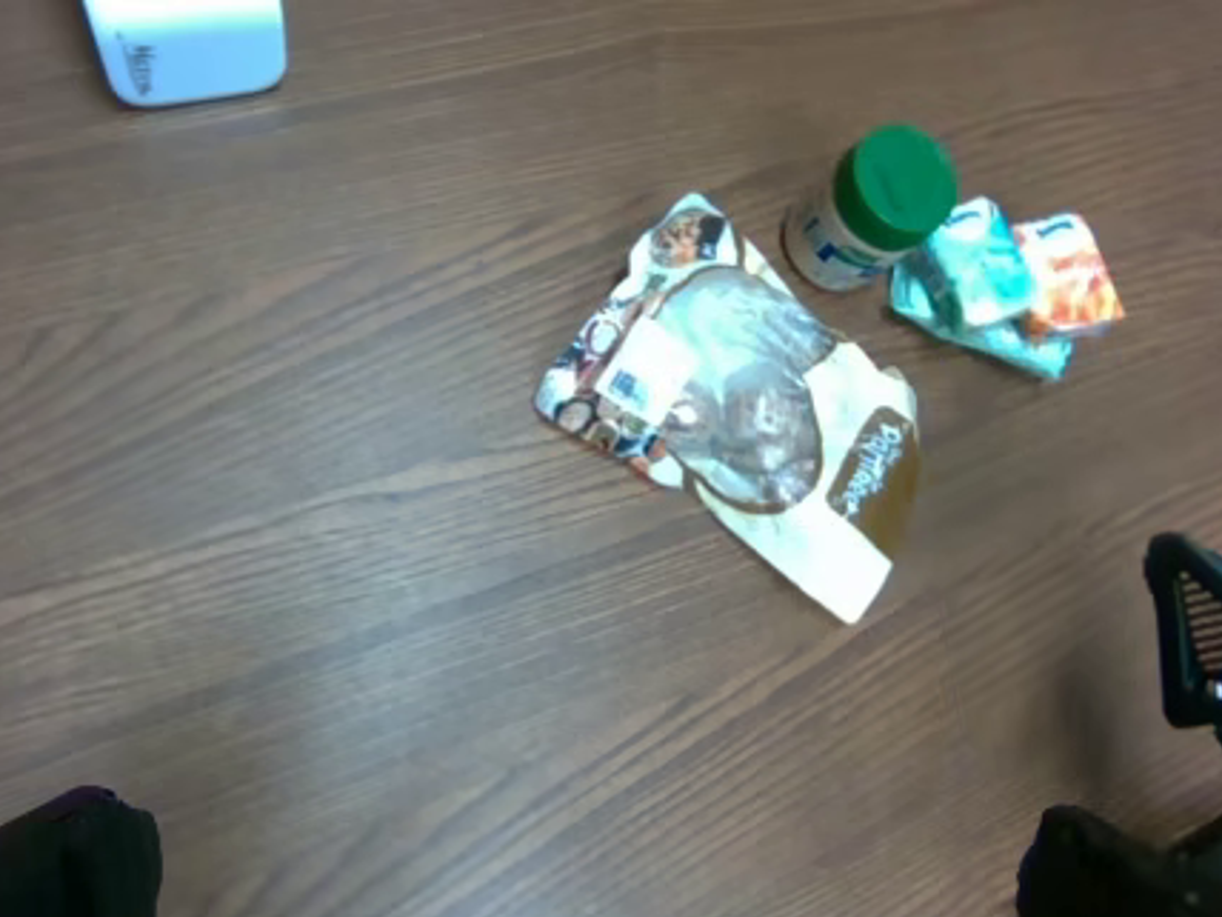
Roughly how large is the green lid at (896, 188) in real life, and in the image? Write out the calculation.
Real span ≈ 6.3 cm
Opposite edges: (855, 147), (935, 227)
Span in pixels = √((935 − 855)² + (227 − 147)²) = 113 px
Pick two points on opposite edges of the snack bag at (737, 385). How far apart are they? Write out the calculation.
Real span ≈ 20.7 cm
Opposite edges: (609, 297), (910, 505)
Span in pixels = √((910 − 609)² + (505 − 297)²) = 366 px
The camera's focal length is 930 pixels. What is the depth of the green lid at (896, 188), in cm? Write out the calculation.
Distance = focal length × real span ÷ span in pixels = 930 × 6.3 ÷ 113 = 51.8 cm
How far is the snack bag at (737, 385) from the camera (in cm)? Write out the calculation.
Distance = focal length × real span ÷ span in pixels = 930 × 20.7 ÷ 366 = 52.6 cm
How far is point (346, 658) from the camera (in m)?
0.464
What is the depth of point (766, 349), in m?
0.508
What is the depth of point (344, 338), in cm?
49.3
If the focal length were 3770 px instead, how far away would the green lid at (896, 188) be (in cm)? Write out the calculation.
Distance = focal length × real span ÷ span in pixels = 3770 × 6.3 ÷ 113 = 210.2 cm
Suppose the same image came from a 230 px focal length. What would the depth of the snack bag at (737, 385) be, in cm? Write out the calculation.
Distance = focal length × real span ÷ span in pixels = 230 × 20.7 ÷ 366 = 13.0 cm
